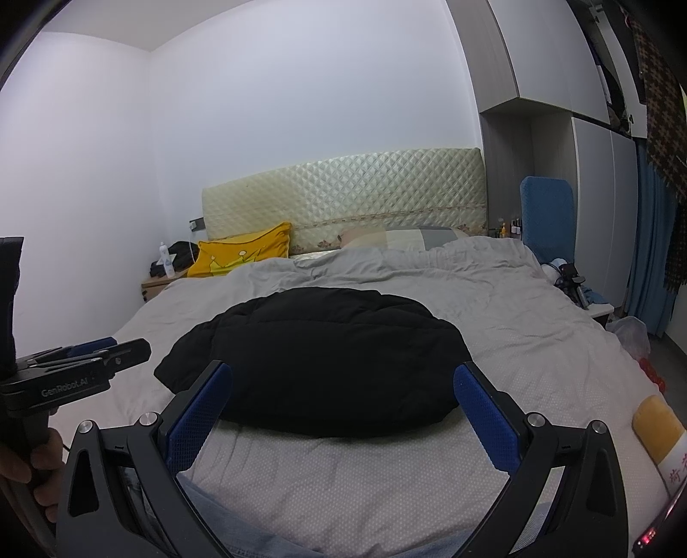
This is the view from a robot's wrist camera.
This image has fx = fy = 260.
Query: Identify whichever of the spot at (x=386, y=130) and the spot at (x=192, y=216) lies farther from the camera.
Result: the spot at (x=192, y=216)
Query: Under 0.7 m from the camera, the spot at (x=218, y=172)? Return a boolean.
Result: false
Query: I'm trying to tell which is farther from the camera, the spot at (x=204, y=103) or the spot at (x=405, y=426).
Result: the spot at (x=204, y=103)
Query: depth of the spot at (x=285, y=474)
Answer in meters.
Result: 0.32 m
Query: Distance, the spot at (x=405, y=426) to the spot at (x=204, y=103)? Answer in meters.
Result: 2.07 m
Query: Judge whether the spot at (x=492, y=138) lies more than 1.9 m away from the camera. Return a boolean.
Result: false
